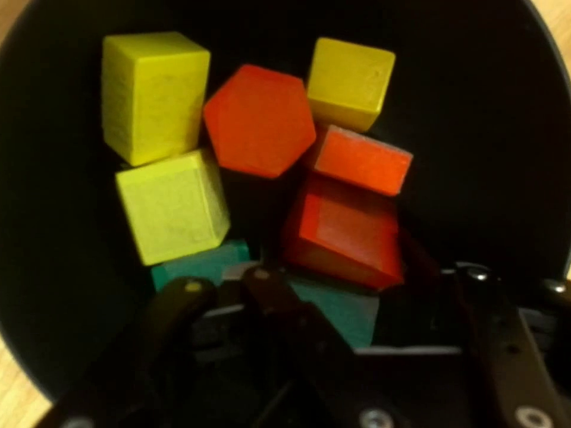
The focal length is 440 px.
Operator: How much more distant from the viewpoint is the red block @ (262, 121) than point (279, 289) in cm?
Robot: 2.6 centimeters
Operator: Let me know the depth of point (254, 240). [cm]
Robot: 18.6 centimeters
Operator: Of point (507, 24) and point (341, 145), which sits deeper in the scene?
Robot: point (341, 145)
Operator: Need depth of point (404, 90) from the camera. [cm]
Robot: 15.8 centimeters
